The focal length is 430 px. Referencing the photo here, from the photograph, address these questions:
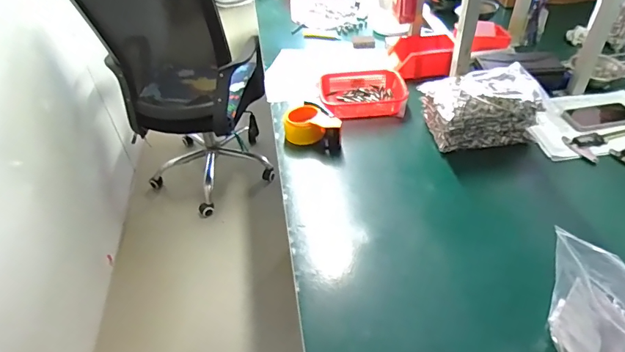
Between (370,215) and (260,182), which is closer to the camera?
(370,215)

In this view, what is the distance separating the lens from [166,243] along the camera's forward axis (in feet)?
6.435

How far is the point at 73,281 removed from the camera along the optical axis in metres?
1.289

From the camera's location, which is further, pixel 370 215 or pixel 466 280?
pixel 370 215

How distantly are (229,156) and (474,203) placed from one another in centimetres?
147.6

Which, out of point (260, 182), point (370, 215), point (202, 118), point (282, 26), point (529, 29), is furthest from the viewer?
point (260, 182)

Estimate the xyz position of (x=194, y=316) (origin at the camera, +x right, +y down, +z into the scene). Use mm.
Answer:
(-482, 575, 1755)

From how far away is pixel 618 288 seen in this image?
0.481m

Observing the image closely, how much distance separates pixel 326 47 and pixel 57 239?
105.1 cm

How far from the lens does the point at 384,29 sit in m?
1.581

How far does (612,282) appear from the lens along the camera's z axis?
0.487 meters

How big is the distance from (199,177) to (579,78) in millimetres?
1577

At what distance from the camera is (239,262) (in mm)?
1767

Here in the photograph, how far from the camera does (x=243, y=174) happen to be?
7.018 feet

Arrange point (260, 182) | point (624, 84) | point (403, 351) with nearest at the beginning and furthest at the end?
point (403, 351), point (624, 84), point (260, 182)

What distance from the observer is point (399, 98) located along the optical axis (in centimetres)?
109.7

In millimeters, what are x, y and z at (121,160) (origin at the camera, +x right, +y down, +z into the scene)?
(-896, -74, 2009)

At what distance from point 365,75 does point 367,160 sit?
1.080 ft

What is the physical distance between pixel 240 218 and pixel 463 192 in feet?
4.203

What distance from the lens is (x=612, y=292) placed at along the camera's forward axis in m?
0.485

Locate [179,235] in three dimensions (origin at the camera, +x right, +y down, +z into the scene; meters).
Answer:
(-0.615, 0.276, 1.978)

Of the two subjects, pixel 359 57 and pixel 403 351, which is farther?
pixel 359 57

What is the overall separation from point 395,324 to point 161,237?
1.548m
